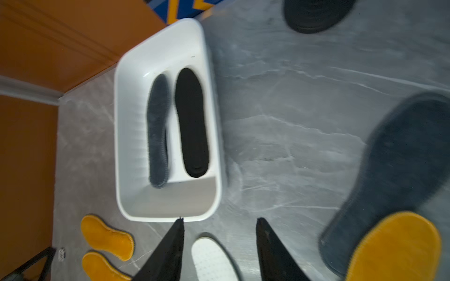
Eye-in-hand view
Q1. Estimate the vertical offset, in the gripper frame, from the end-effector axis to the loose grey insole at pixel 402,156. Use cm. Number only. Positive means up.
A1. -3.0

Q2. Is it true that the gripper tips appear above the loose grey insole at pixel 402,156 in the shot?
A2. no

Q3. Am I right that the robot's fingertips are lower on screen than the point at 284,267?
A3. no

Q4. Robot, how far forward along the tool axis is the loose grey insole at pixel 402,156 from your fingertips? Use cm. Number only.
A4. 12.2

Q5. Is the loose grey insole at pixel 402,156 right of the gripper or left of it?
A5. right

